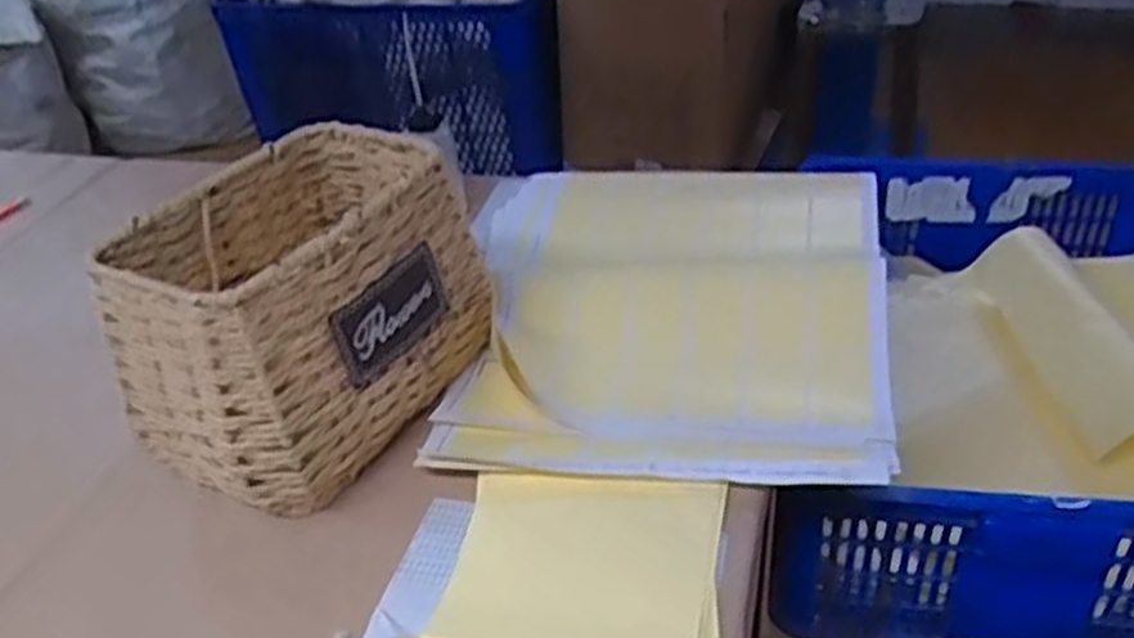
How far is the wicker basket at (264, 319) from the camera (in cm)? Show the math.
Endpoints: (127, 421), (470, 225)
Actual span: about 28.1 cm
Apparent span = sqrt((470 - 127)^2 + (421 - 225)^2) = 395 px
Focal length: about 990 px
Depth = focal length * actual span / apparent span = 990 * 28.1 / 395 = 70.4 cm
